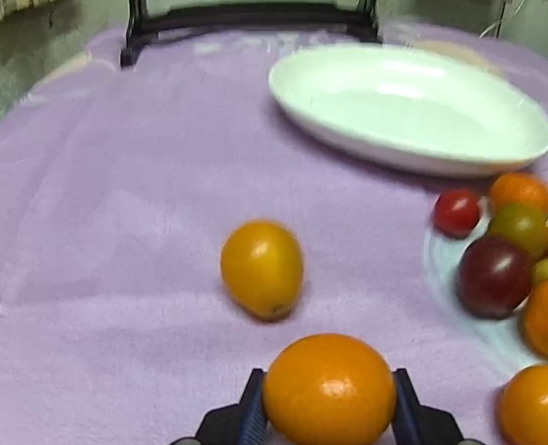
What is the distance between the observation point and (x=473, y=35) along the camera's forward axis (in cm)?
60.0

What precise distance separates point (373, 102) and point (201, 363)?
0.28 meters

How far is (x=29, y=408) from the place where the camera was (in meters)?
0.12

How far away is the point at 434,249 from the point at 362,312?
64 millimetres

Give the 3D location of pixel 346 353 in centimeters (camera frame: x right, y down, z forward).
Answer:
(1.9, 3.5, 9.7)

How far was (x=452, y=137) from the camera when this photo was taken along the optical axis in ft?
0.94

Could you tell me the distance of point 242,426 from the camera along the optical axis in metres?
0.08

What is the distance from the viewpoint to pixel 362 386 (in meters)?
0.09

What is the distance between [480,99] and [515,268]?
28.1 cm

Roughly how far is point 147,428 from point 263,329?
0.07 metres

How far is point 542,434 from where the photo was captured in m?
0.10

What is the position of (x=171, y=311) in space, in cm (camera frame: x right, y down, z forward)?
(-4.8, 3.9, 16.6)

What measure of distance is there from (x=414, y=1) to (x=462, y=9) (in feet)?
0.57

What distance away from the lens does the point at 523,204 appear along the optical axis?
179 mm

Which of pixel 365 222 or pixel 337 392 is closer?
pixel 337 392

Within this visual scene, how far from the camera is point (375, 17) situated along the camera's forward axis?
1.577ft

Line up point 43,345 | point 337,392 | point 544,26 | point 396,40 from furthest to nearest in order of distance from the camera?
point 544,26, point 396,40, point 43,345, point 337,392

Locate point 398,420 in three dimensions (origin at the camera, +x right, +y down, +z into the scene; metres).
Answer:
(0.034, 0.055, 0.091)

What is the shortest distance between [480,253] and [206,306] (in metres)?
0.13

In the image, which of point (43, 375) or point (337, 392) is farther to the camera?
point (43, 375)

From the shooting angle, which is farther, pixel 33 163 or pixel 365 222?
pixel 33 163

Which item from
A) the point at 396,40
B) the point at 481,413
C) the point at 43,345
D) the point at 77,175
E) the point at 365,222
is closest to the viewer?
the point at 481,413

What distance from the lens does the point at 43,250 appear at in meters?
0.19
